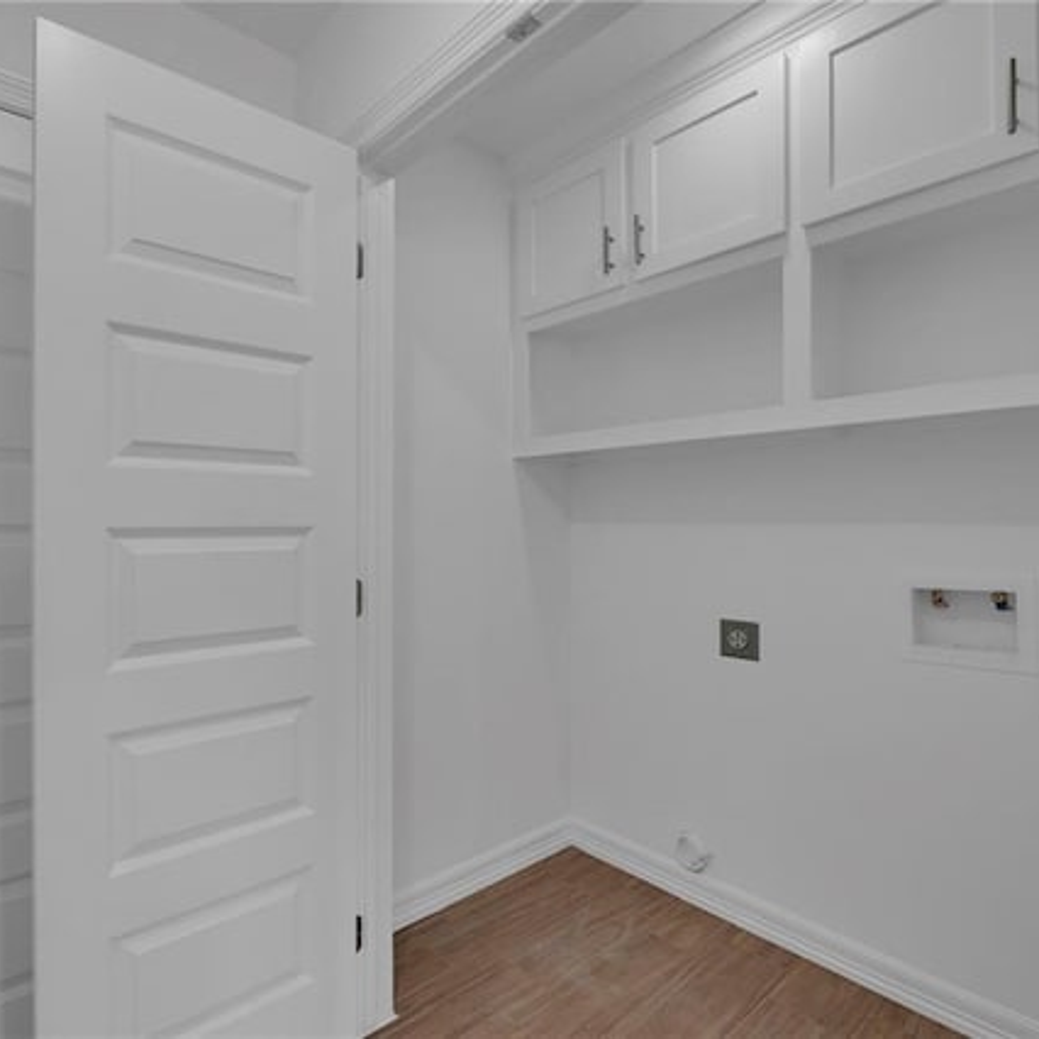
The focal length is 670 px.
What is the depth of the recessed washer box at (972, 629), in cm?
172.0
